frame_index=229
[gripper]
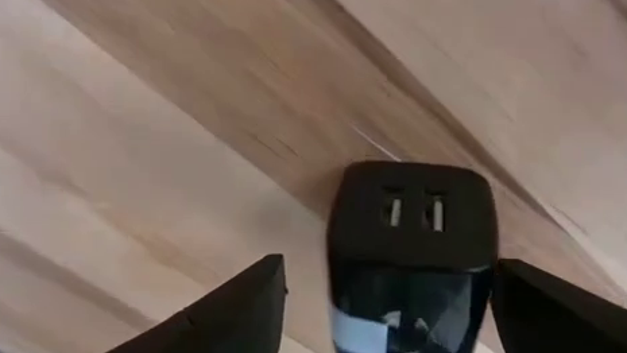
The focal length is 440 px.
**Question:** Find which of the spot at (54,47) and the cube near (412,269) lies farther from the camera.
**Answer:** The spot at (54,47).

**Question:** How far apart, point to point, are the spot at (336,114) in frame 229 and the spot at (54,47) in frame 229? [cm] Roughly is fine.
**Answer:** 6 centimetres.

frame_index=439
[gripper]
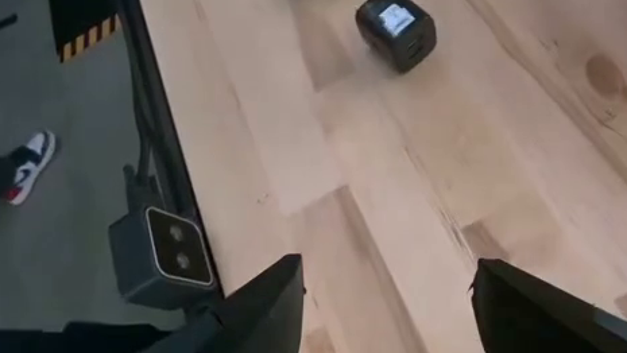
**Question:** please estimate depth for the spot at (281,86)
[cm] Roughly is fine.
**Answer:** 31 centimetres.

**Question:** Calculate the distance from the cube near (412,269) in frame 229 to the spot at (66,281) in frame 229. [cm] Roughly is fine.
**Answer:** 14 centimetres.

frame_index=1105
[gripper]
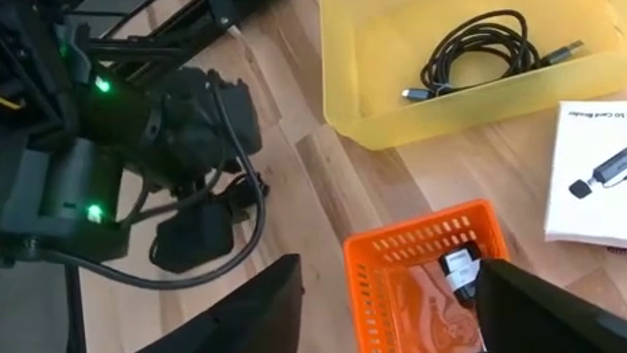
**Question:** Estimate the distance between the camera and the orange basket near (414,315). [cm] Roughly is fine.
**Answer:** 33 centimetres.

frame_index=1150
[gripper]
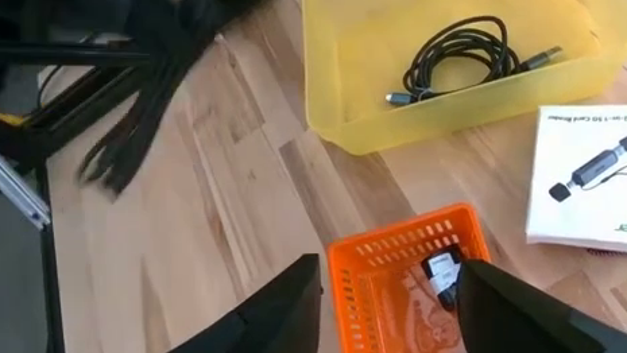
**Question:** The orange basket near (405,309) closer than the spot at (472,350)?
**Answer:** No.

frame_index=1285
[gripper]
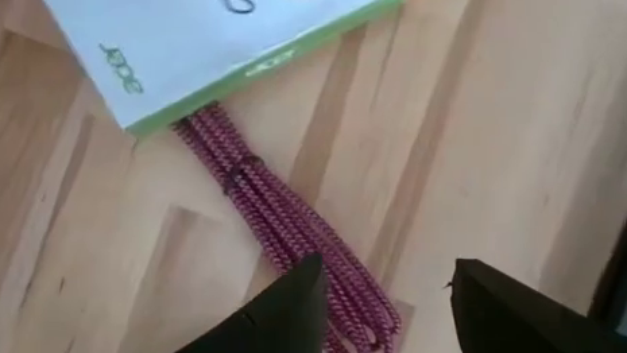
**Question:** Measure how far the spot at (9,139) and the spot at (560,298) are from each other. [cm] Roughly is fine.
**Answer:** 23 centimetres.

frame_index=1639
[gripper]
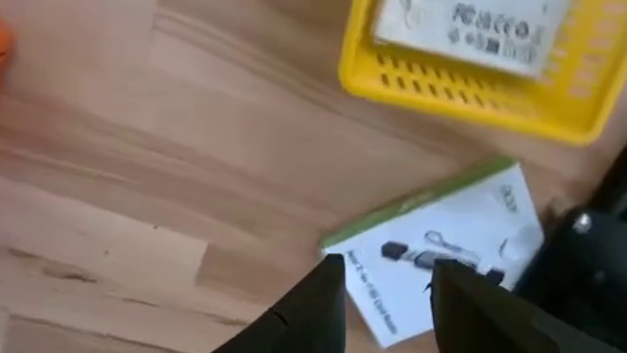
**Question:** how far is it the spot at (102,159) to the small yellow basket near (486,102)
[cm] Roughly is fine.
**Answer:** 20 centimetres.

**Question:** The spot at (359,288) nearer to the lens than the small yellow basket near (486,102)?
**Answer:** No.

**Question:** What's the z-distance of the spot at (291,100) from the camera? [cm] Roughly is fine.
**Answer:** 23 centimetres.

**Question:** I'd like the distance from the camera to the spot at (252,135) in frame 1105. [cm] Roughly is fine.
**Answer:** 33 centimetres.

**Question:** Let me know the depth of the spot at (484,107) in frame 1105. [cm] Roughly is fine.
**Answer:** 34 centimetres.

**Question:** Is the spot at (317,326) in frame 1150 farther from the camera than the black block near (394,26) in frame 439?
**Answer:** No.

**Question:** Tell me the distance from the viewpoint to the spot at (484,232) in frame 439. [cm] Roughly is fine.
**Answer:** 22 centimetres.

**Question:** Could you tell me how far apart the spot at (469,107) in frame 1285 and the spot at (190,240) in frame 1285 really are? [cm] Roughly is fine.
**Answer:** 12 centimetres.

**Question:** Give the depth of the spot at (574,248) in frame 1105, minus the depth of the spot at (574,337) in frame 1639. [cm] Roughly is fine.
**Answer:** 24 centimetres.

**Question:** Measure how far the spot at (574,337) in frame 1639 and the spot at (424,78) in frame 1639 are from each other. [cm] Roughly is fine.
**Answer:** 15 centimetres.

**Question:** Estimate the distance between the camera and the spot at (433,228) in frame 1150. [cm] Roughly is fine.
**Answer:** 32 centimetres.

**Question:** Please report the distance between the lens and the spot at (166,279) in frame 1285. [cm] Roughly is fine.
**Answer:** 18 centimetres.

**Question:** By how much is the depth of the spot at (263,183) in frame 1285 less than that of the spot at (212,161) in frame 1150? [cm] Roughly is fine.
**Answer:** 32 centimetres.

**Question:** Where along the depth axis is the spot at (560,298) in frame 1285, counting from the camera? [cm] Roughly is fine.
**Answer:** 17 centimetres.

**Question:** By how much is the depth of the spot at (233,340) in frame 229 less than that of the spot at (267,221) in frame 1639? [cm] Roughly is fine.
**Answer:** 19 centimetres.

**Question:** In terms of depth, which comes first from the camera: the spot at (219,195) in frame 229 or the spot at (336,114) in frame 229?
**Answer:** The spot at (336,114) in frame 229.

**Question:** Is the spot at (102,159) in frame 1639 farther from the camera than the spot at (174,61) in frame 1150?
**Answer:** No.

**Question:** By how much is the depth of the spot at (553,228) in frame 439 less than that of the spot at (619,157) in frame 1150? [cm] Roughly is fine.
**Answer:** 8 centimetres.

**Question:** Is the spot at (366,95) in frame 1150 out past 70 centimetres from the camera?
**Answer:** No.

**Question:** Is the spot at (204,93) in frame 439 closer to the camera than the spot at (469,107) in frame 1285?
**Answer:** No.

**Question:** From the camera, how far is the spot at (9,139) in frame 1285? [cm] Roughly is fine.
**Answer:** 19 centimetres.

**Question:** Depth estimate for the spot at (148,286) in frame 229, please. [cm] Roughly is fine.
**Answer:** 15 centimetres.

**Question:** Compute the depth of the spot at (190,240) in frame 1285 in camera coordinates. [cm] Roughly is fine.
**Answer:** 18 centimetres.

